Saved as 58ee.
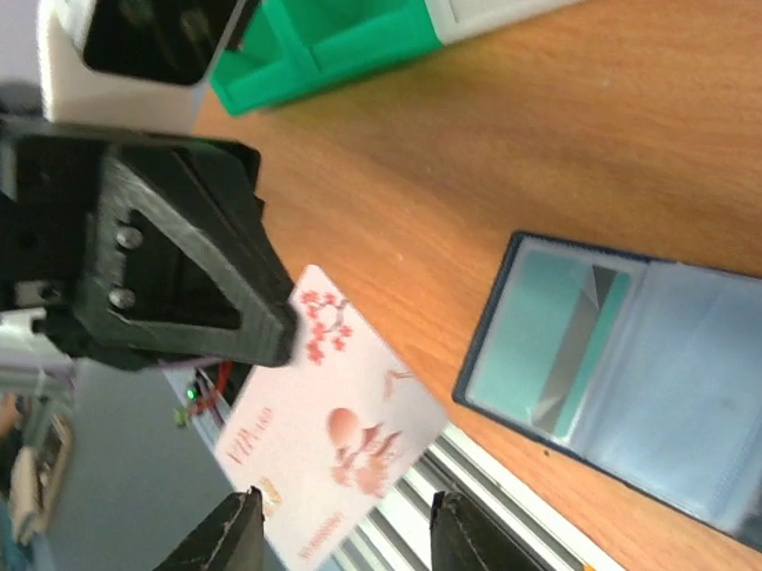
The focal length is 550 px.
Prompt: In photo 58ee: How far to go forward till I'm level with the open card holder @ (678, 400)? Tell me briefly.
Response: Looks like 11.8 cm.

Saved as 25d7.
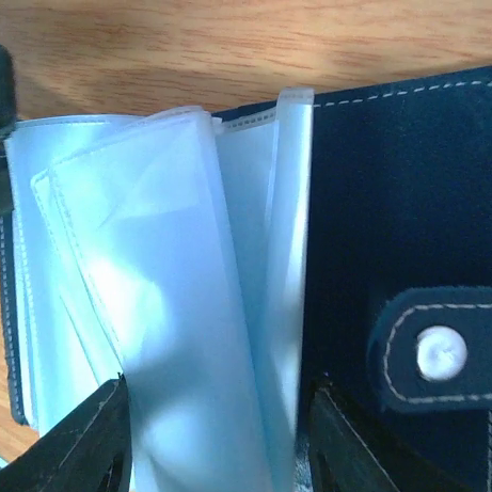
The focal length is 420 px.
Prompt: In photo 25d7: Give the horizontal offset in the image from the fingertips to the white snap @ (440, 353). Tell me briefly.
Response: Looks like 3.7 cm right.

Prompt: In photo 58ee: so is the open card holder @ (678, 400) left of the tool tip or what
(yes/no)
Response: no

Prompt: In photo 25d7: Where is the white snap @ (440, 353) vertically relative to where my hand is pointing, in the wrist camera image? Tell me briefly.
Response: 2.6 cm up in the tool frame.

